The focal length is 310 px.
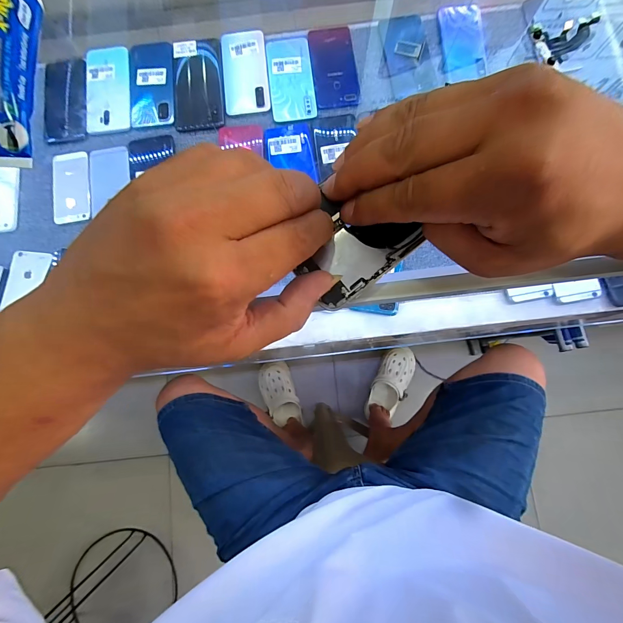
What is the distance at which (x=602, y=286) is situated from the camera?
17.54 inches

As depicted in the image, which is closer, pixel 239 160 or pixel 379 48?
pixel 239 160

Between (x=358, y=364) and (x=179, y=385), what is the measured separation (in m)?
0.63

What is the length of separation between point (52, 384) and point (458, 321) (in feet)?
1.52

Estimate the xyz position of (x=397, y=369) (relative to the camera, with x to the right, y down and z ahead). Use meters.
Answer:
(0.282, 0.191, 1.017)

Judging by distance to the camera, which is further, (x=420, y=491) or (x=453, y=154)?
(x=420, y=491)

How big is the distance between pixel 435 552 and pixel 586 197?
29.4 centimetres

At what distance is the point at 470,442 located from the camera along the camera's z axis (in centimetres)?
53.0

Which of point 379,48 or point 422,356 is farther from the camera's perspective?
point 422,356

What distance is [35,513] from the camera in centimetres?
105.6

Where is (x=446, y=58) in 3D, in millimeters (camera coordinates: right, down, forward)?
(226, -424, 519)

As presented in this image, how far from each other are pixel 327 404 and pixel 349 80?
2.907 ft

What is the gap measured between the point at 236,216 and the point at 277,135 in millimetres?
457

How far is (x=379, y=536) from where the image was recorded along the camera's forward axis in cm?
30.6

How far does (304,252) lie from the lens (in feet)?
0.49

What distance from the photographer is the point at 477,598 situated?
211 mm

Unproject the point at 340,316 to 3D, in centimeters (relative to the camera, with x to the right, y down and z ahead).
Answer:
(4.4, 0.8, 46.8)

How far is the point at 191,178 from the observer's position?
0.13 meters

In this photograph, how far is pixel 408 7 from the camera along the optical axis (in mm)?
1278

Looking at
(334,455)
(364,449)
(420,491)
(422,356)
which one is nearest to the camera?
(420,491)

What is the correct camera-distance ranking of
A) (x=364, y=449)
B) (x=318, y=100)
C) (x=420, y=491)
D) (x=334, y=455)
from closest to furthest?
(x=420, y=491) → (x=318, y=100) → (x=334, y=455) → (x=364, y=449)

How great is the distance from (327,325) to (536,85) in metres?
0.38

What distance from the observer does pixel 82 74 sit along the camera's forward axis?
0.53m
